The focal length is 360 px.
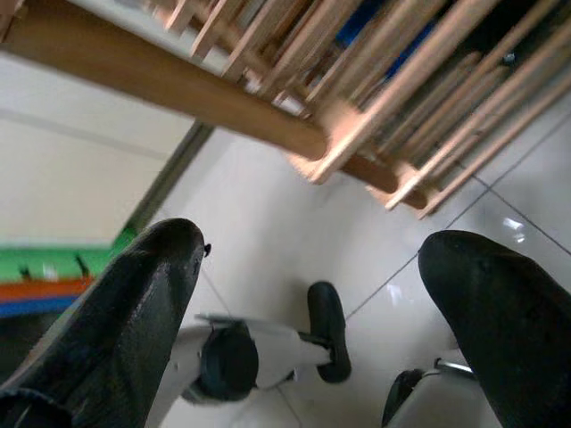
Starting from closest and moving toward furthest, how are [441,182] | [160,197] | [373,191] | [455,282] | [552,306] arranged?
1. [552,306]
2. [455,282]
3. [373,191]
4. [441,182]
5. [160,197]

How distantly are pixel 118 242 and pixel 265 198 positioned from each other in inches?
18.45

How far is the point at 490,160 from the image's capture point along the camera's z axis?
55.3cm

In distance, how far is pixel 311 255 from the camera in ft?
2.348

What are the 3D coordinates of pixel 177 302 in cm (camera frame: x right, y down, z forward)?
(-2.5, 2.1, 8.2)

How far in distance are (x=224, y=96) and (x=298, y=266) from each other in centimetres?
58.2

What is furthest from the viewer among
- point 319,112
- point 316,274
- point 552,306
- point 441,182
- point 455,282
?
point 316,274

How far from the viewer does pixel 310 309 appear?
2.270ft

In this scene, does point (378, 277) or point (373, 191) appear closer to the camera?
point (373, 191)

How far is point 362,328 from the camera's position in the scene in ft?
2.114

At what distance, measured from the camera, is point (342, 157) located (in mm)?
249

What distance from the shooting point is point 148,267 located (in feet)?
0.229

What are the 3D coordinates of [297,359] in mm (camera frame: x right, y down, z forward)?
(21, 227, 547)

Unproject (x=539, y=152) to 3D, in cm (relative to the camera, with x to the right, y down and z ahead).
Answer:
(37.7, -8.7, 52.1)

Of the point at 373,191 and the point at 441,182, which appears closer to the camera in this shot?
the point at 373,191

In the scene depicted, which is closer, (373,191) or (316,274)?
(373,191)

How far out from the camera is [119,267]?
6.9 cm

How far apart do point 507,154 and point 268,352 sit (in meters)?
0.459

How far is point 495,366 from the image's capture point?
0.244 ft

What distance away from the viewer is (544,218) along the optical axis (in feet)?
1.689

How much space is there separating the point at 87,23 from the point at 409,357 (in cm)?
62.4

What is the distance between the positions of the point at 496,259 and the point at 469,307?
1.4cm
